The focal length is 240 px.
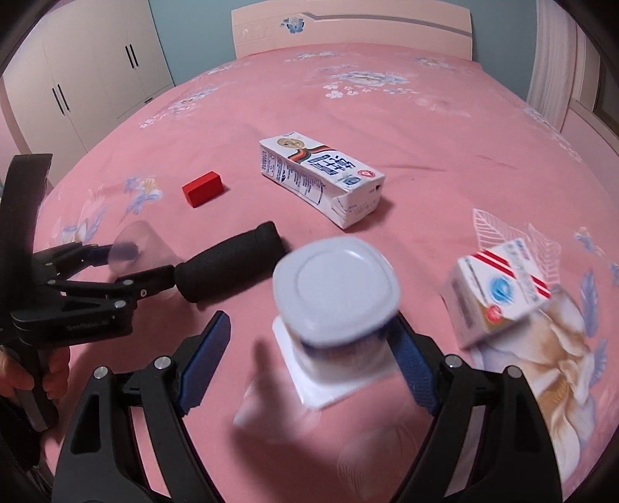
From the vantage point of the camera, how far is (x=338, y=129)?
0.291m

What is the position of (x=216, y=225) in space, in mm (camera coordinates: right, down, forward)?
(-84, -26, 209)

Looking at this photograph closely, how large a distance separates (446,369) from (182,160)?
377 millimetres

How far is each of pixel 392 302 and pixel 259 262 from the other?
102 mm

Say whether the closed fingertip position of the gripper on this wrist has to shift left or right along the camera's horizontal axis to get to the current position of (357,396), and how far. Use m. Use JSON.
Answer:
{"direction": "right", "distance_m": 0.026}

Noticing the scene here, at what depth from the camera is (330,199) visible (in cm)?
18.3

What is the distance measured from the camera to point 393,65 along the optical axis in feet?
2.035

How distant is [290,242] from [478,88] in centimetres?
84.0

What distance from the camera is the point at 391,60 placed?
69.7 cm

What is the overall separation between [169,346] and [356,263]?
14.6cm

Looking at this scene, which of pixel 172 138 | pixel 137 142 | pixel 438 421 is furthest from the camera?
pixel 137 142

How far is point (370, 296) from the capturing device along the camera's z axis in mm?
80

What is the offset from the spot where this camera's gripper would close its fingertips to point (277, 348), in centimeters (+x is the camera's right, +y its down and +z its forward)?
(-1.9, 2.1, 0.7)

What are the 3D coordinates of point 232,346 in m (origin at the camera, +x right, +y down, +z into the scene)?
(-0.049, 0.060, 0.141)

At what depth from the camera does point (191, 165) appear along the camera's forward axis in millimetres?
285

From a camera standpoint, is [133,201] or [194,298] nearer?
[194,298]

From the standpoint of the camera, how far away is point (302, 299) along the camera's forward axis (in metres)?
0.083

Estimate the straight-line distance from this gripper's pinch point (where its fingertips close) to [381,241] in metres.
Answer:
0.084

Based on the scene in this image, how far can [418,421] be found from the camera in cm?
9.3

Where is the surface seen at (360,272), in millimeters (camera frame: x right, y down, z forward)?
(20, 7, 86)

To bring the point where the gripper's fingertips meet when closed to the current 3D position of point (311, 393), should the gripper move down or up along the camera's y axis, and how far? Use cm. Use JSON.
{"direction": "down", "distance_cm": 4.0}

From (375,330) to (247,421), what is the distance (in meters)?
0.098

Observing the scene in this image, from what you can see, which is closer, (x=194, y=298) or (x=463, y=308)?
(x=463, y=308)

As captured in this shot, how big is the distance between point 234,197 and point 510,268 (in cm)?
23.8

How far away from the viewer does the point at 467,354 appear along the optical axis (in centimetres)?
11.0

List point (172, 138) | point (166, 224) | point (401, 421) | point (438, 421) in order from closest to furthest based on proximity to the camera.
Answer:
1. point (438, 421)
2. point (401, 421)
3. point (166, 224)
4. point (172, 138)

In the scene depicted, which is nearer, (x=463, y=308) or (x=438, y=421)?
(x=438, y=421)
